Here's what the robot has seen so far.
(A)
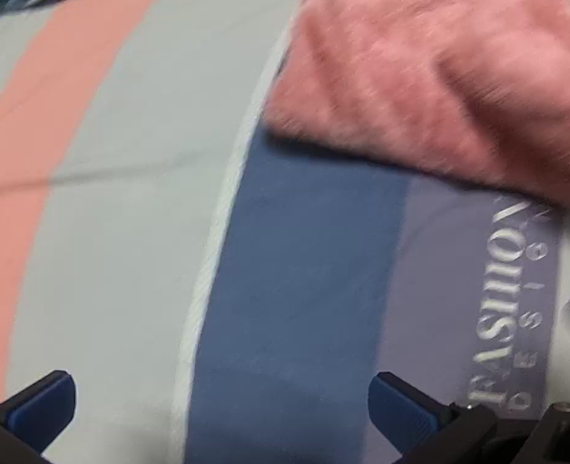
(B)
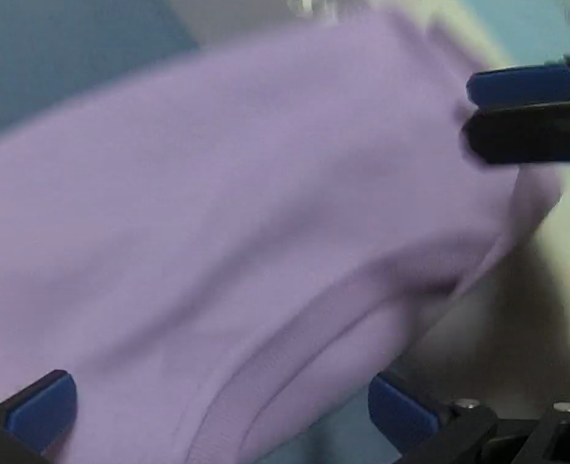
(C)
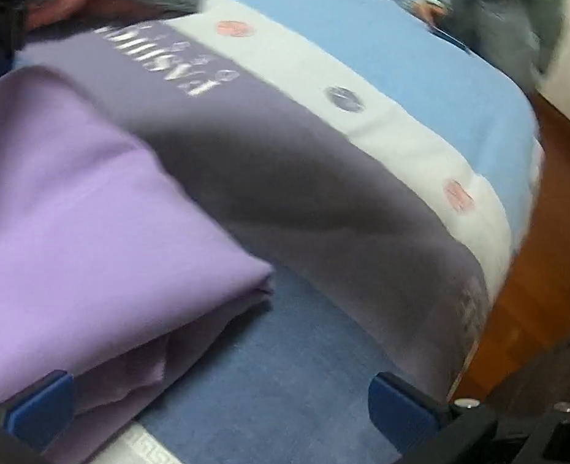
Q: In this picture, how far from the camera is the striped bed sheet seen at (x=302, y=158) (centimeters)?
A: ~38.9 cm
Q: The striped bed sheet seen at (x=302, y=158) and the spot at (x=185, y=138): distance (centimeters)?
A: ~10.3 cm
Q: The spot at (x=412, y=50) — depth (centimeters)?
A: ~60.6 cm
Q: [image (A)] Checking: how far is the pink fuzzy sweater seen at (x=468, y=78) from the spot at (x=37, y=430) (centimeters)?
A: ~36.6 cm
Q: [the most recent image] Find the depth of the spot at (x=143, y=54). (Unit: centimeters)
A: ~44.0 cm
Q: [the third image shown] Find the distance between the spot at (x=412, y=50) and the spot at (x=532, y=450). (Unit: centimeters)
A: ~63.4 cm
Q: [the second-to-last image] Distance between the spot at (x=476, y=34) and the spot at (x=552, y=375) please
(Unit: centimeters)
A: ~35.2 cm
